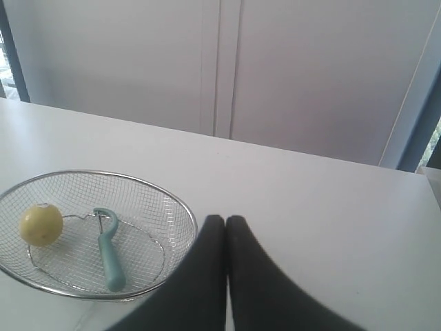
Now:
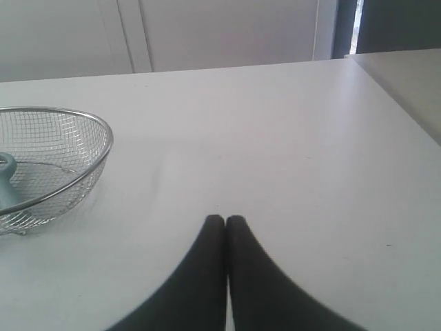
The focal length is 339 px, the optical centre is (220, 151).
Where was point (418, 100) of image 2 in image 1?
out of view
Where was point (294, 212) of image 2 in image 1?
out of view
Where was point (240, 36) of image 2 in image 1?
[318, 117]
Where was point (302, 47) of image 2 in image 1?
[377, 139]
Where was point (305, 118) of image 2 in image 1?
[360, 244]
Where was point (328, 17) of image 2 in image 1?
[410, 119]
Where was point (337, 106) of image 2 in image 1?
[394, 236]
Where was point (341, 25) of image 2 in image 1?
[422, 129]
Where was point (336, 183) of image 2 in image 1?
out of view
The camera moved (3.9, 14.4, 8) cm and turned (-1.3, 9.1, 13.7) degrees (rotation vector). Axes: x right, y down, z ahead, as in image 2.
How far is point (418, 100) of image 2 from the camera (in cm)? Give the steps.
Same point in image 1: out of view, so can't triangulate
Depth ≈ 57.2 cm
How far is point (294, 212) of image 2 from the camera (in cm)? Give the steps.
Same point in image 1: out of view, so can't triangulate
Depth ≈ 35.8 cm
